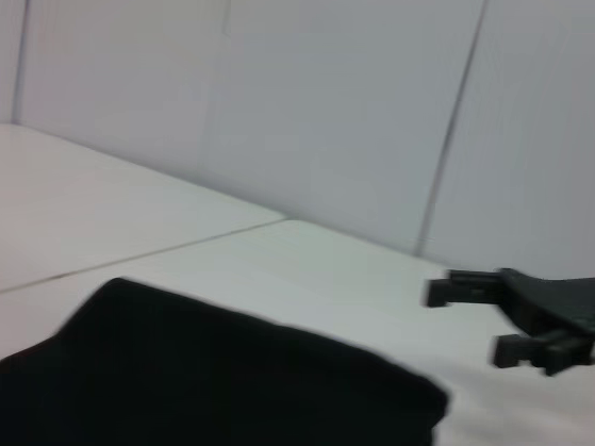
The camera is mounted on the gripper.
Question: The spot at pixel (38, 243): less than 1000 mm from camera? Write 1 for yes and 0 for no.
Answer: 1

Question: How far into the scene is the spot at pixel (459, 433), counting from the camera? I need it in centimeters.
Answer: Roughly 44.9 cm.

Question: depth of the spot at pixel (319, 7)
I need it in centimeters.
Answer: Roughly 87.9 cm.

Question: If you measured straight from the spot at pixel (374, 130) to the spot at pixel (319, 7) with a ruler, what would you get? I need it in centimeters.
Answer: Roughly 18.0 cm.

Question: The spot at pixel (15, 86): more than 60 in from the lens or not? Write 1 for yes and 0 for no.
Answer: 0

